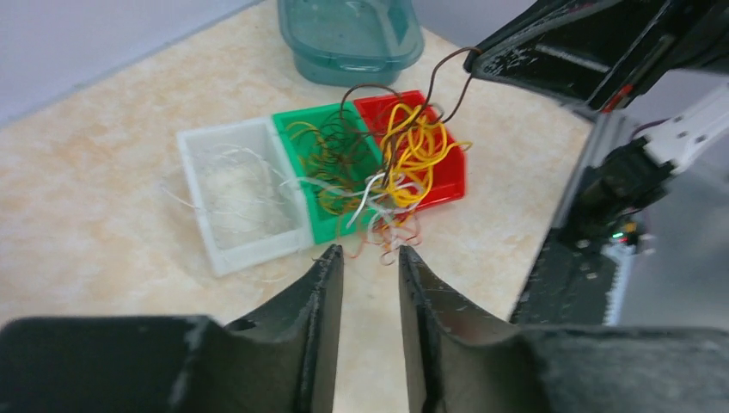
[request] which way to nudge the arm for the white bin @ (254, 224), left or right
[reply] Left.
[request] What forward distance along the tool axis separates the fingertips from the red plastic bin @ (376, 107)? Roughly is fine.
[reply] About 39 cm.
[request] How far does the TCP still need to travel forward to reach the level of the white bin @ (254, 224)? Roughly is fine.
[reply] About 22 cm.
